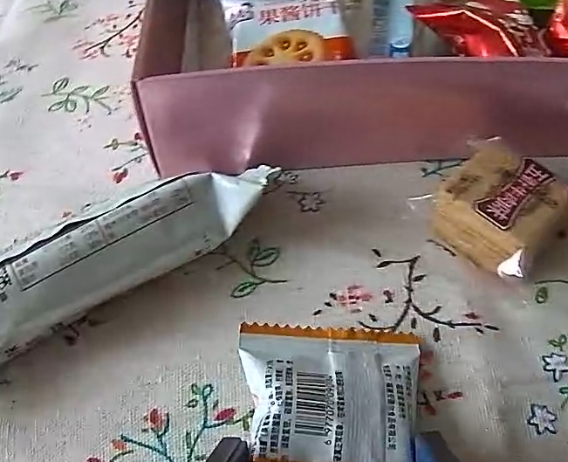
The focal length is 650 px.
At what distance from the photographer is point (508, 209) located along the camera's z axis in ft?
0.63

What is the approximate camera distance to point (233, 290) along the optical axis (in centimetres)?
20.0

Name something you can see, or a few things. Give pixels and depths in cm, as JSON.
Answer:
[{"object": "long silver packet", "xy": [65, 276], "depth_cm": 17.9}, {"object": "pink box", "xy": [448, 117], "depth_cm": 21.9}, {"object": "brown cracker pack", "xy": [504, 214], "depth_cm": 19.0}]

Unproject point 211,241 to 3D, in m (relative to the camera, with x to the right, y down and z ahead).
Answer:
(-0.022, 0.003, 0.196)

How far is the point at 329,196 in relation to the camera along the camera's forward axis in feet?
0.73

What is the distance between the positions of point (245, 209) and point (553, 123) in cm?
11.8

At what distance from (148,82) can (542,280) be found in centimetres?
14.1

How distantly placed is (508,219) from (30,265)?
14.1cm

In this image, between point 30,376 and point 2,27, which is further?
point 2,27

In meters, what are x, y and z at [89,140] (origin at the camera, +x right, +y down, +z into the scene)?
(-0.080, -0.038, 0.257)

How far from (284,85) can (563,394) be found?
127mm

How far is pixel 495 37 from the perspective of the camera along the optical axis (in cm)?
22.4

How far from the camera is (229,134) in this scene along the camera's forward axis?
0.22 meters

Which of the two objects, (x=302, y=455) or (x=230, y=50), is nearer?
(x=302, y=455)

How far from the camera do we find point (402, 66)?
20.1cm

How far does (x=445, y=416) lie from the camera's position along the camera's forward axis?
0.543ft

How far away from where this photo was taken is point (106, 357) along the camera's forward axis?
0.614ft

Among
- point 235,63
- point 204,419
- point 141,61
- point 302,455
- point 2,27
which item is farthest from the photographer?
point 2,27
